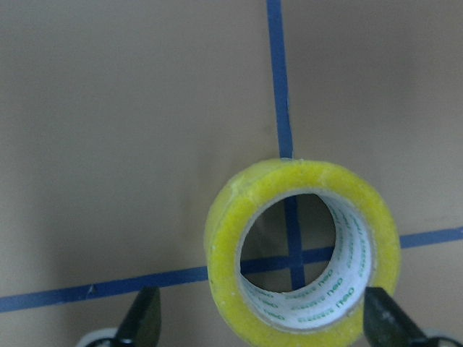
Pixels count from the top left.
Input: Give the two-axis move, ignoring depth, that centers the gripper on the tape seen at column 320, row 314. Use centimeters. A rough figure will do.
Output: right by 4 cm and down by 3 cm
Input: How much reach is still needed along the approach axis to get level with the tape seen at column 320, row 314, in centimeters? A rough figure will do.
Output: 4 cm
